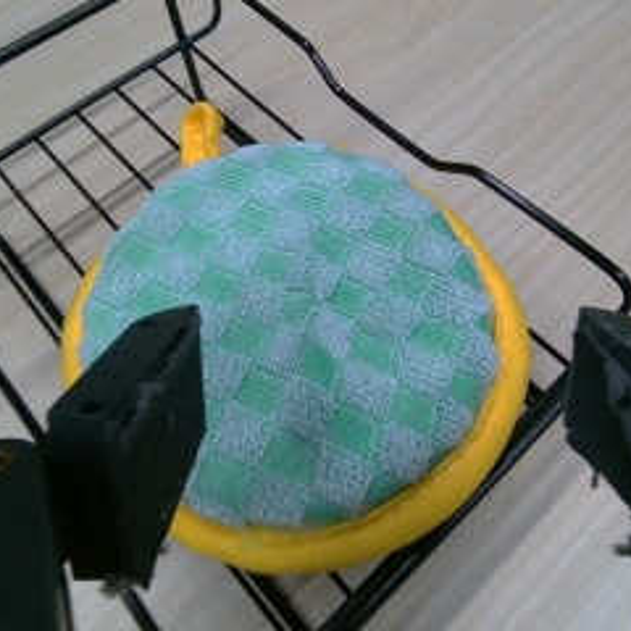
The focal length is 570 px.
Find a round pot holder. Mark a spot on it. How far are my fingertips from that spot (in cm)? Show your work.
Where the fingertips would meet: pixel (385, 353), depth ~ 11.4 cm
Round pot holder: pixel (366, 340), depth ~ 13.6 cm
Ahead = object depth - fingertip depth = 13.6 - 11.4 = 2.2 cm
Right of the fingertips ~ -0.2 cm
Down from the fingertips ~ -0.2 cm
Straight-line distance = sqrt(ahead**2 + right**2 + down**2) = sqrt(2.2**2 + (-0.2)**2 + (-0.2)**2) = 2.2 cm
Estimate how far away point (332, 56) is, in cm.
26.8
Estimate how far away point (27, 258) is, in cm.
22.6
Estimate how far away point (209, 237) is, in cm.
15.2
